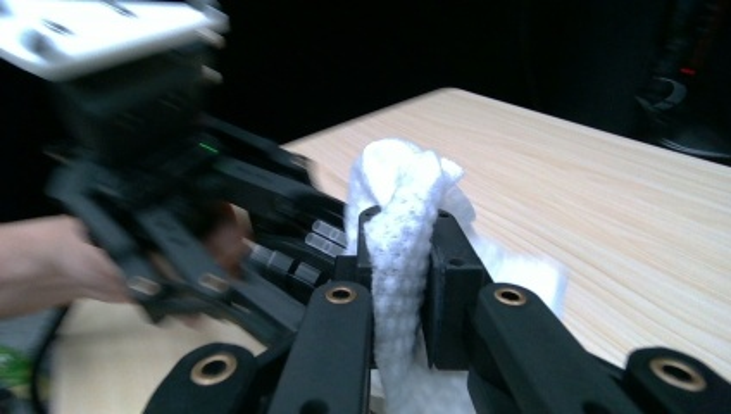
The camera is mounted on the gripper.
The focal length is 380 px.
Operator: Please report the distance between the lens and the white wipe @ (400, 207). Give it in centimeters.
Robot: About 8.7 cm.
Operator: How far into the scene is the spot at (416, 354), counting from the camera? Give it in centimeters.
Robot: Estimated at 8.4 cm.
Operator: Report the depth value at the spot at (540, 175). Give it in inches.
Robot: Depth: 16.0 in.
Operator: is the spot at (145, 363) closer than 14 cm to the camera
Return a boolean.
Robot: False
